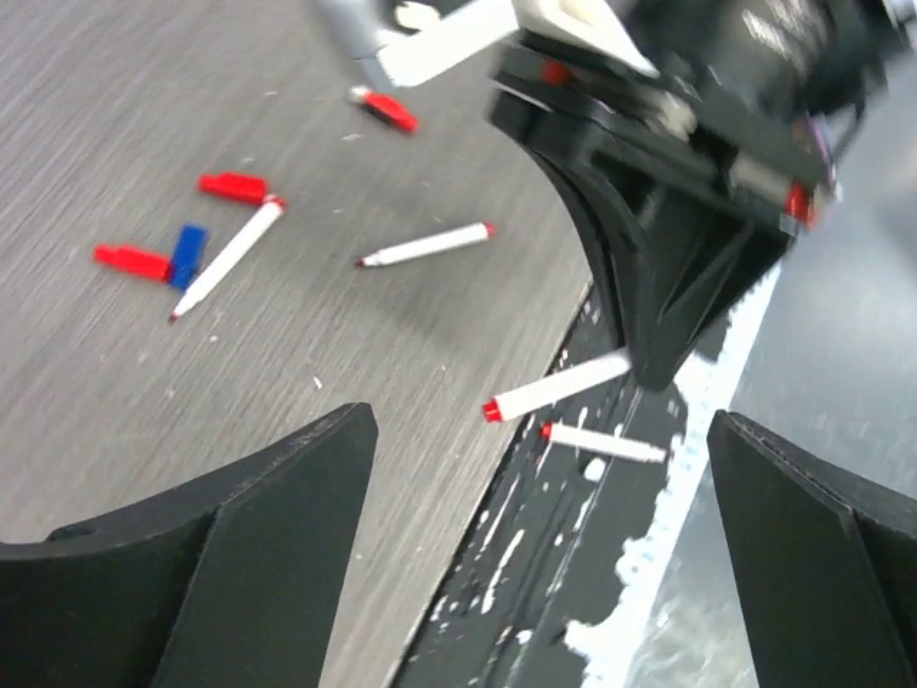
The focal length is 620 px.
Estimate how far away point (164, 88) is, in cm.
33.9
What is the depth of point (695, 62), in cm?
16.5
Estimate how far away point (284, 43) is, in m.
0.368
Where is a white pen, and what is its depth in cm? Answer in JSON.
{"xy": [268, 214], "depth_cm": 34.0}
